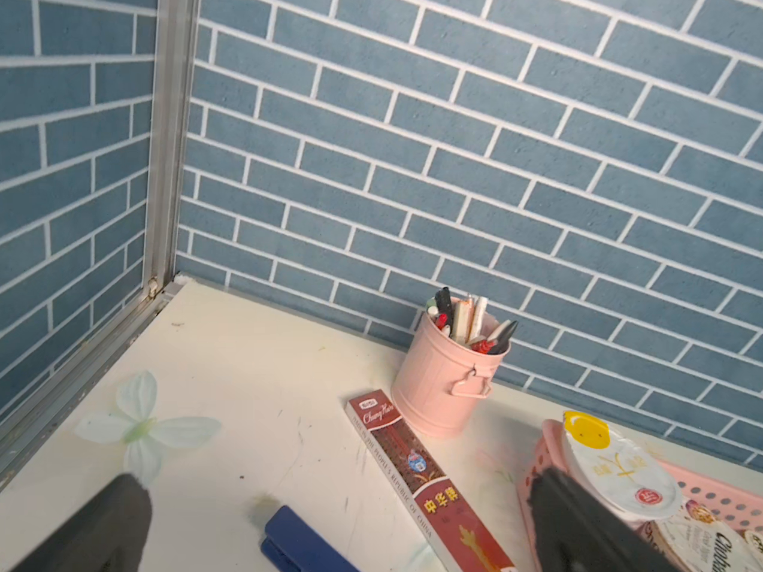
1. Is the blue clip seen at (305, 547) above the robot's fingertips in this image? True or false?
false
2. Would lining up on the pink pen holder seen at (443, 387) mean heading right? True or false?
true
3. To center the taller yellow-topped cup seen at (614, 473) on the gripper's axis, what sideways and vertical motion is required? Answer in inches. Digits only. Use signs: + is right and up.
(8.9, -8.3)
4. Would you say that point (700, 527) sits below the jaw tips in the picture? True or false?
true
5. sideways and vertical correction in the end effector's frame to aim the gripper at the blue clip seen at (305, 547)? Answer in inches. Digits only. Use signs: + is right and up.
(-0.9, -8.6)
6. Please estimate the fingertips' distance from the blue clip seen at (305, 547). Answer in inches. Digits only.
9.6
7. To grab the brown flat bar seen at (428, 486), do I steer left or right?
right
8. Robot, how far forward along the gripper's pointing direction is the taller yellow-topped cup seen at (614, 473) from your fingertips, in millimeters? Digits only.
151
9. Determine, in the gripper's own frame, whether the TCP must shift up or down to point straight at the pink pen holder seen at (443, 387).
down
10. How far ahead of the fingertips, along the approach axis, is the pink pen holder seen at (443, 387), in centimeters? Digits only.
24.7
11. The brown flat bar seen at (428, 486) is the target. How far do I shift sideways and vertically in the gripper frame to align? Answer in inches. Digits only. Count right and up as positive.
(3.4, -10.4)
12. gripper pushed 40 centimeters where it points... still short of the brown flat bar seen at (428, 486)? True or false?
false
